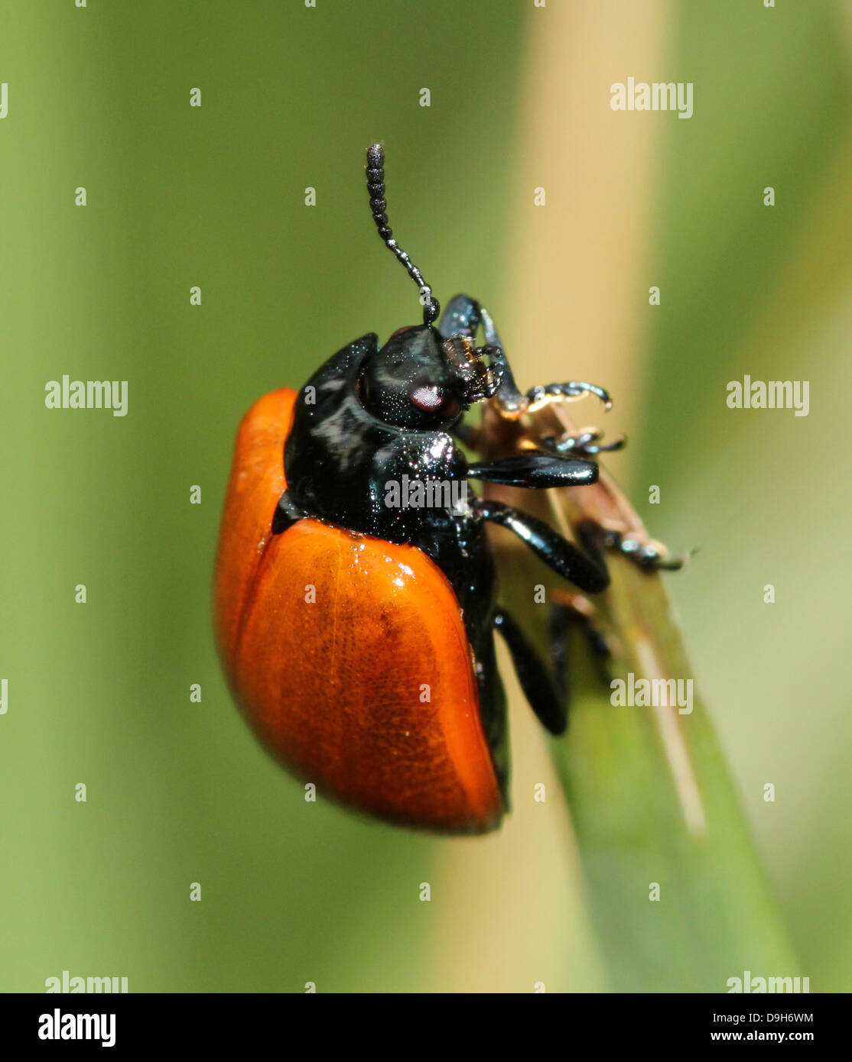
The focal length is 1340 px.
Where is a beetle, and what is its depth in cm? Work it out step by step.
Location: (391, 569)
Opposite edges: (380, 150), (380, 814)
Size in the image = 814 − 150 = 664 px
True size ≈ 1.1 cm
Depth = focal length × true size / size in the image = 1340 × 1.1 / 664 = 2.2 cm
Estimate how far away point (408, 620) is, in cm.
2.1
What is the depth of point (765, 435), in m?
0.02
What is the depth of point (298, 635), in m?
0.02
